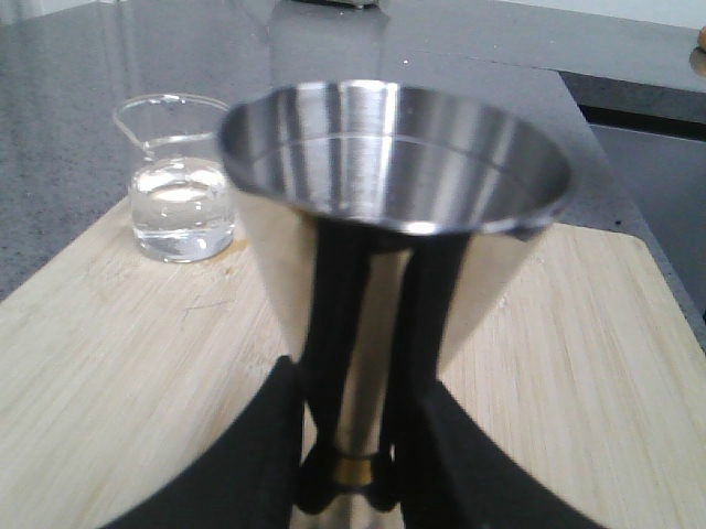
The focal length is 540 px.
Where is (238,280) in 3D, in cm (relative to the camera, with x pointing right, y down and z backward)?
(-5.0, 1.6, -23.6)

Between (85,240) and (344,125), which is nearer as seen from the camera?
(344,125)

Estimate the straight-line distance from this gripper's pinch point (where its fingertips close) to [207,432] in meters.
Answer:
0.074

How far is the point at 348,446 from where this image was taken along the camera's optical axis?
0.089 meters

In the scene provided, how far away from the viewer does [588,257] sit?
28.2 cm

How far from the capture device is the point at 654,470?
17.5 cm

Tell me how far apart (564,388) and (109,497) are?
153 millimetres

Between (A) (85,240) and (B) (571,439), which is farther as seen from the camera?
(A) (85,240)

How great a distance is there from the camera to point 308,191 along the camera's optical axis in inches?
3.42

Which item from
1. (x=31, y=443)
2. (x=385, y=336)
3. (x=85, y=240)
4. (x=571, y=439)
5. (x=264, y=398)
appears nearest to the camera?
(x=385, y=336)

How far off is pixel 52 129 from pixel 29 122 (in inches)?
0.80

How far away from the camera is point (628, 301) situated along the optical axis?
25.2cm

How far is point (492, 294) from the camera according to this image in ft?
0.212

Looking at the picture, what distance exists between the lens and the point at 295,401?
95 millimetres

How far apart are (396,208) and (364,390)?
3.1cm

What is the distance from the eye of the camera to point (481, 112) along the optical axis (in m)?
0.080

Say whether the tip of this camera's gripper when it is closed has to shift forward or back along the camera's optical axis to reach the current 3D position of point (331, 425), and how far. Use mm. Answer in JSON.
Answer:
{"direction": "back", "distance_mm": 32}

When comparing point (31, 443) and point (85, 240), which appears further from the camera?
point (85, 240)

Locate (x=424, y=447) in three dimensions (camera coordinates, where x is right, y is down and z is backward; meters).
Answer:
(0.011, 0.033, -0.089)

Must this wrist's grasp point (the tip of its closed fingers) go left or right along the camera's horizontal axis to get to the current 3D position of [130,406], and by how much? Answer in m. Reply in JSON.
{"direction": "left", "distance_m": 0.071}

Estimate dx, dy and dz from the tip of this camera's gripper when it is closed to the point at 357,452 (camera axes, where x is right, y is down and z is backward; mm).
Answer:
(1, 2, 26)

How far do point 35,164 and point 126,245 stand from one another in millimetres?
141

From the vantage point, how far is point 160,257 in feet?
0.791

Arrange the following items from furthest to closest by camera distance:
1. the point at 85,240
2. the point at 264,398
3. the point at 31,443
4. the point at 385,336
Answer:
the point at 85,240
the point at 31,443
the point at 264,398
the point at 385,336

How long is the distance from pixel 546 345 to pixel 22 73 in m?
0.485

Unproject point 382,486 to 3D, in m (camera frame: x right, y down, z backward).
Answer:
(0.005, 0.045, -0.101)

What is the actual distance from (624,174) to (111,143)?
666 millimetres
